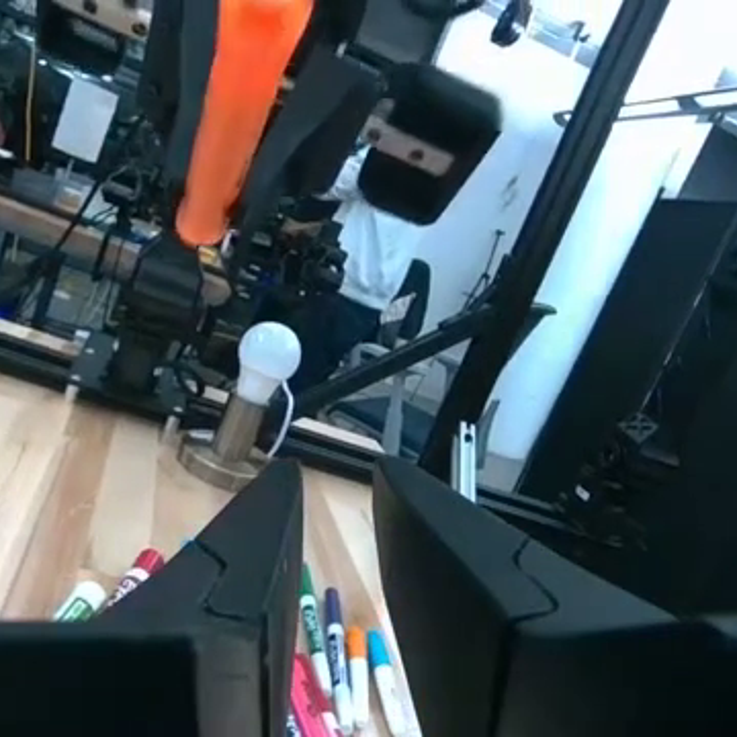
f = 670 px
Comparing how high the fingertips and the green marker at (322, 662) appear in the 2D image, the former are higher.
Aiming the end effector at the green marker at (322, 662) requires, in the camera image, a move down.
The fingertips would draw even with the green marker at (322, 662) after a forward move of 22 centimeters.
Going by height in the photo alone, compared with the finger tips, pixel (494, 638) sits lower.
